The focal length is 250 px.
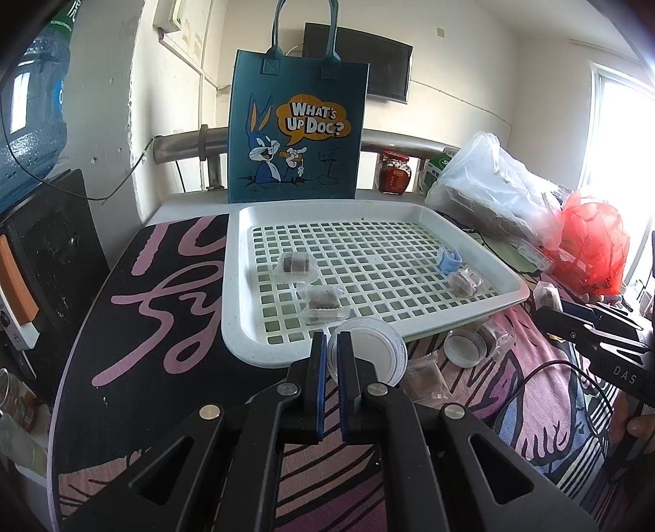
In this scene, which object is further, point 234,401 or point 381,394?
point 234,401

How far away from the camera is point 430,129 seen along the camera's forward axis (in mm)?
1587

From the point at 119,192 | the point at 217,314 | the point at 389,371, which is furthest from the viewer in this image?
the point at 119,192

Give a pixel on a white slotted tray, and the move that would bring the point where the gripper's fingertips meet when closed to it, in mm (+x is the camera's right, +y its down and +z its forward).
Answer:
(242, 340), offset (-53, 5, 13)

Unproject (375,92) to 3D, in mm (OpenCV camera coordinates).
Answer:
(300, -1175, 1293)

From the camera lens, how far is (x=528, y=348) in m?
0.20

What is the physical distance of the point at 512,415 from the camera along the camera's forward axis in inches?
5.38

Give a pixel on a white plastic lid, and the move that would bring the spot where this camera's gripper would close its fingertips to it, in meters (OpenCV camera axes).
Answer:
(377,354), offset (0.025, 0.007, -0.005)

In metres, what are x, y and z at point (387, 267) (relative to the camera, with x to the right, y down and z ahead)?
(0.065, -0.009, 0.275)

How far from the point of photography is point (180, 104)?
1.637 feet

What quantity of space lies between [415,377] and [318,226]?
0.798ft

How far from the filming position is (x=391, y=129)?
1.54 meters

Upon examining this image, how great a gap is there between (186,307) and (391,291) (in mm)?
195

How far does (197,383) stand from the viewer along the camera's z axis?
14.7 cm

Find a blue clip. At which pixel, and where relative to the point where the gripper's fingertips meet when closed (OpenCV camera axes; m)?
(448, 262), offset (0.138, -0.049, 0.137)

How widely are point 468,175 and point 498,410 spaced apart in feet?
1.57

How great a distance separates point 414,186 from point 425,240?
34.5cm

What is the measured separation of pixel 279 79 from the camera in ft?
1.13

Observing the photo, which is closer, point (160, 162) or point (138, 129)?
point (138, 129)

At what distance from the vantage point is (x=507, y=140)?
177.6cm
